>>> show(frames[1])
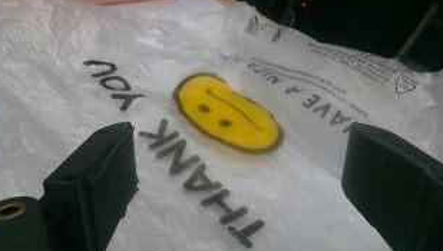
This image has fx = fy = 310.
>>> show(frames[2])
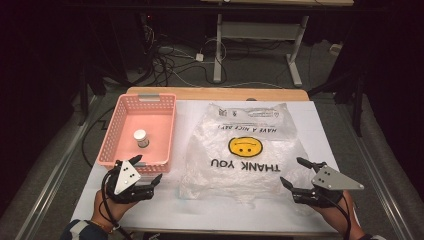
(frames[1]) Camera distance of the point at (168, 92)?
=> 30.5 centimeters
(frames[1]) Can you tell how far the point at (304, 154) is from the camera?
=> 28.5 centimeters
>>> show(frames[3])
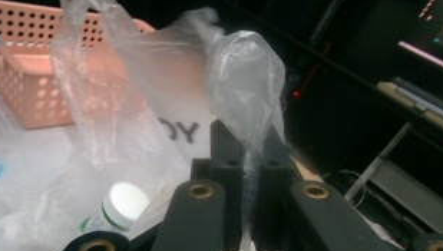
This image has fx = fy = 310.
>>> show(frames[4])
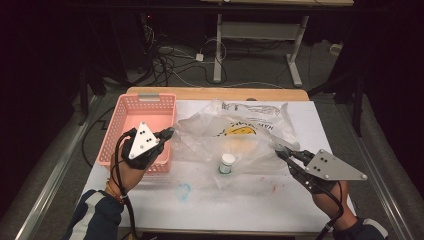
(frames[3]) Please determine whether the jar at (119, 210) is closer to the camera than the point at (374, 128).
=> yes
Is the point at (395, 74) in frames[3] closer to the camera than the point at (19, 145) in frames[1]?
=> no
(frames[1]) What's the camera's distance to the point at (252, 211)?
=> 22.3 centimeters
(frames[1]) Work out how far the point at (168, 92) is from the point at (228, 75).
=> 8.0 centimeters
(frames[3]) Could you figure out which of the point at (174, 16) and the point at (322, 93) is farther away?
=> the point at (322, 93)
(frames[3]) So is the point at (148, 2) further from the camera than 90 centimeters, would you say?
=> yes
